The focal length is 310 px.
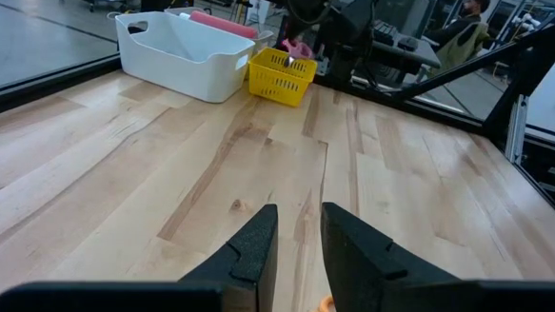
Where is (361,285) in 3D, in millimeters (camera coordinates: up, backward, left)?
(-30, -70, -19)

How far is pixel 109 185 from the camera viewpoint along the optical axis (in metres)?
0.283

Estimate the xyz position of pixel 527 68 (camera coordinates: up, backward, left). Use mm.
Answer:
(175, -622, -498)

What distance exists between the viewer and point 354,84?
2.336ft

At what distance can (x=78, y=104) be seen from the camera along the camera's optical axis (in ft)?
1.257

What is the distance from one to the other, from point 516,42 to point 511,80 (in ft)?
0.259

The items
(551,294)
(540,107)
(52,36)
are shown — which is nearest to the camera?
(551,294)

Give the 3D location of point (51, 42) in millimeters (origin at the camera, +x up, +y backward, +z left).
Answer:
(982, -2613, 1950)

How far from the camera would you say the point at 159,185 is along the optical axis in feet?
0.984

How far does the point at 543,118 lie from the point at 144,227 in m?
3.960

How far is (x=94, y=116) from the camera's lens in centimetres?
37.0

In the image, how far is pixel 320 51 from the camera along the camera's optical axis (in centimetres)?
72.5

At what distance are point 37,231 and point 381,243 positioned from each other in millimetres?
257

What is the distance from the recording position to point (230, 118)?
1.502ft

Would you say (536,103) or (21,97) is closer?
(21,97)

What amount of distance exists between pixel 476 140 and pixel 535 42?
20.7 cm

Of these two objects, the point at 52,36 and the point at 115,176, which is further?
the point at 52,36

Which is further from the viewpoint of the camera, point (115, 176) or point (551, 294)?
point (115, 176)

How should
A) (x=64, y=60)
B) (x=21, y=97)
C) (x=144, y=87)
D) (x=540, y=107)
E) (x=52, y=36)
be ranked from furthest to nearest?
(x=540, y=107)
(x=52, y=36)
(x=64, y=60)
(x=144, y=87)
(x=21, y=97)

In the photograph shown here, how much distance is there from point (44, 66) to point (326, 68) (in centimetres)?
241.3

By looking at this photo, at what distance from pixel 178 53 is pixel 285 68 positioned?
0.213 meters

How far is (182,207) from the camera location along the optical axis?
0.283 m

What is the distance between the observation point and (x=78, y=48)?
2.656m
